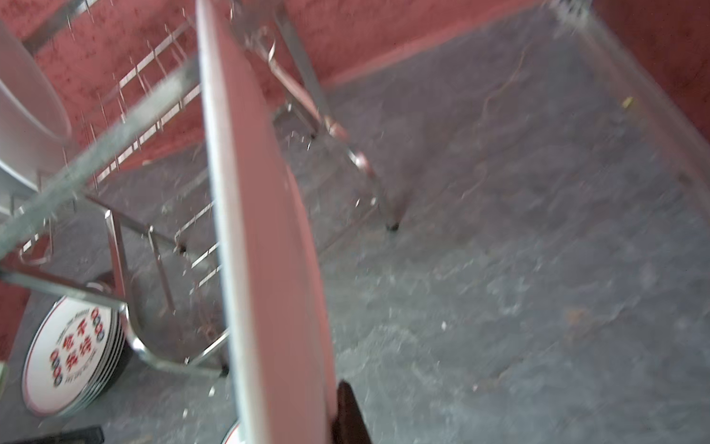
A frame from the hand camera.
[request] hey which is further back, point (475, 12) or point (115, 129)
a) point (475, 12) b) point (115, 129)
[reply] a)
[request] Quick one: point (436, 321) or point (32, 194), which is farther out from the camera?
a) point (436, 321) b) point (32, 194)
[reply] a)
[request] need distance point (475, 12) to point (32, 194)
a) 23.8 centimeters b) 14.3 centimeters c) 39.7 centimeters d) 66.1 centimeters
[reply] d)
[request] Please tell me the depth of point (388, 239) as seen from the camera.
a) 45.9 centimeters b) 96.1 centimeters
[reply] a)
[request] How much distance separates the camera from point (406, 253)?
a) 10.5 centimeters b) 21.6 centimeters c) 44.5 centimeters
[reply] c)
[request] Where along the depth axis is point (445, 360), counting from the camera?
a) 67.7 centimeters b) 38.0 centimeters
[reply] b)
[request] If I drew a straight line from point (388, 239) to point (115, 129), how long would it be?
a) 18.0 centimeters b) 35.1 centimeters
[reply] b)
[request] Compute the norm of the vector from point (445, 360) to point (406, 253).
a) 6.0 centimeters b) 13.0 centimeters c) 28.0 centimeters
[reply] b)
